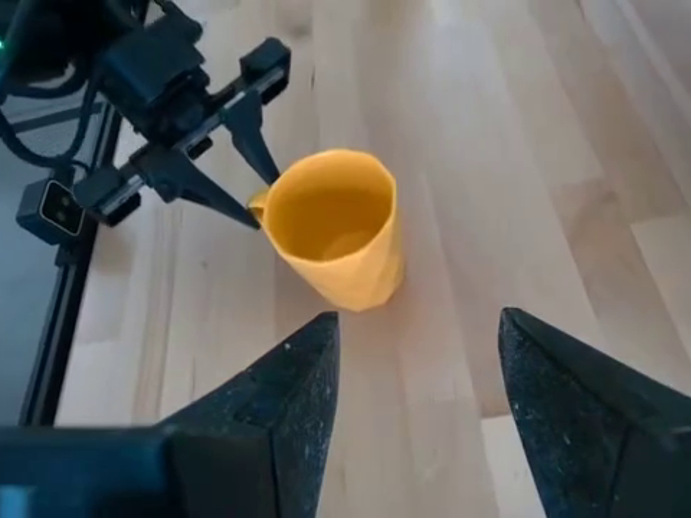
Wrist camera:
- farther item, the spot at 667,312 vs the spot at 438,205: spot at 438,205
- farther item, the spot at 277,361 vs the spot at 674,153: spot at 674,153
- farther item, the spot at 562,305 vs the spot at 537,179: spot at 537,179
